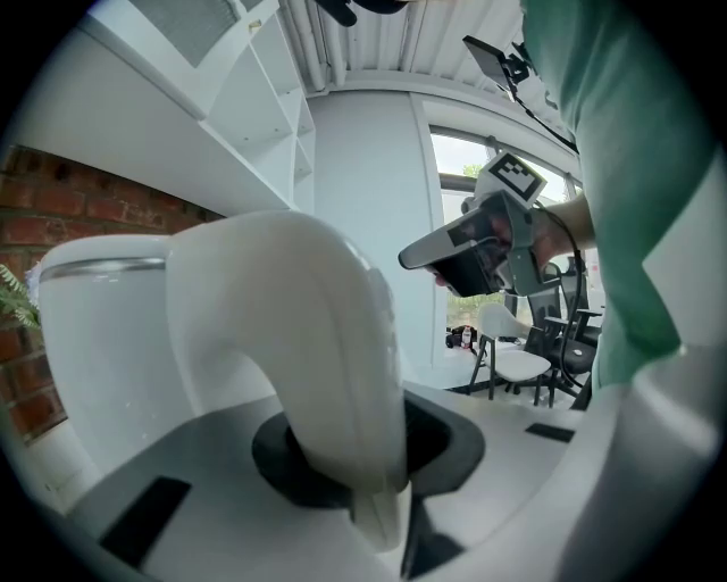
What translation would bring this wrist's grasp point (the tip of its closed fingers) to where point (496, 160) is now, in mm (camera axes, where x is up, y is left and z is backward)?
(195, -136, -20)

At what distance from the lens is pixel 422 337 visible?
1.20 meters

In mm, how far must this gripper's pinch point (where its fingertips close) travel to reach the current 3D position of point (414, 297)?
1117

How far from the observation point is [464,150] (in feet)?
4.60

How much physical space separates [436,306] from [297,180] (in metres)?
1.20

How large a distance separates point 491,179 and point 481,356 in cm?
121.7

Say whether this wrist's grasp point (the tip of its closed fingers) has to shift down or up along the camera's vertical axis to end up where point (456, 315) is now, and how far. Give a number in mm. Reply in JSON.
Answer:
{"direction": "down", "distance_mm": 197}

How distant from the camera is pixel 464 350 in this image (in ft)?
4.19

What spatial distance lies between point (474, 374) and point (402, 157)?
5.635 feet

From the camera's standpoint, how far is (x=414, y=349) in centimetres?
119.9

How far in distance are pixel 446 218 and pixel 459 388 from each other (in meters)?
1.52

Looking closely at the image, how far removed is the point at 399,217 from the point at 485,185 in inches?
41.93

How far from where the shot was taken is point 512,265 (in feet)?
0.47

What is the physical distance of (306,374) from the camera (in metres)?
0.05

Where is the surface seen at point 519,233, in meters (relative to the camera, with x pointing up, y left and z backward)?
(0.058, -0.156, -0.131)

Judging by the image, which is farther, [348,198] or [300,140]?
[348,198]

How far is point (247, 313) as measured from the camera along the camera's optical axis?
0.176ft

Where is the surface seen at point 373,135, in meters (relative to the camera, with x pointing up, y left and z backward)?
(1.235, -0.074, -1.081)

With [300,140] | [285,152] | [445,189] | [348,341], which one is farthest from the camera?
[445,189]

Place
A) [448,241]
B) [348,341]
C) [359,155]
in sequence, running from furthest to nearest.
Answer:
1. [359,155]
2. [448,241]
3. [348,341]

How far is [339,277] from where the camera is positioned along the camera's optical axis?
55mm

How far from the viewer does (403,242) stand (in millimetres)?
1143

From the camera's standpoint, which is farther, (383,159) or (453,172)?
(453,172)

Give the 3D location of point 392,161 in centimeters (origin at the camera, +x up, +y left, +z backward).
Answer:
(97.6, -21.6, -110.3)

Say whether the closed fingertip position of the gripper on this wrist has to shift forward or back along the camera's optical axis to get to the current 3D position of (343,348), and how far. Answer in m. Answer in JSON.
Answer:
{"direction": "back", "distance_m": 0.057}

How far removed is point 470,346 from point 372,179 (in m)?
1.51
